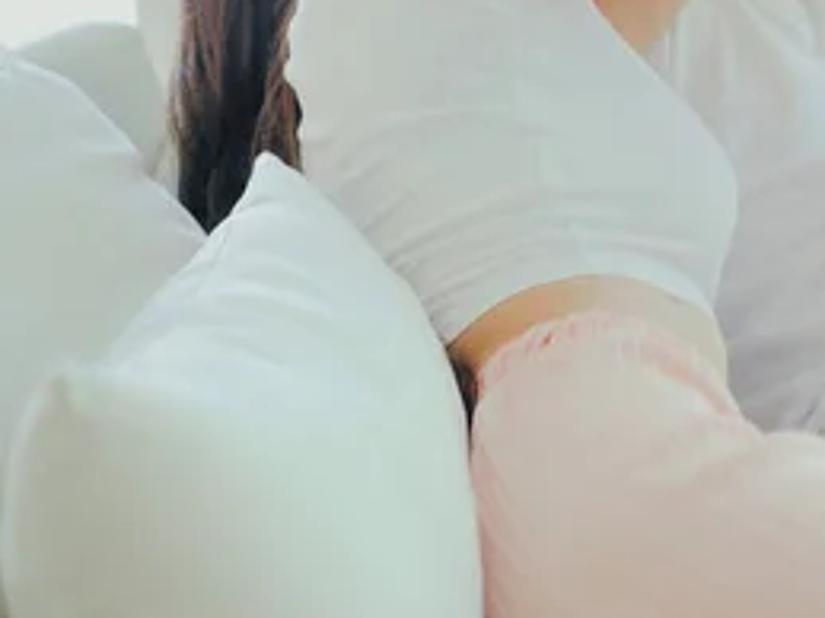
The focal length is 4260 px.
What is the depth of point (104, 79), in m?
3.670
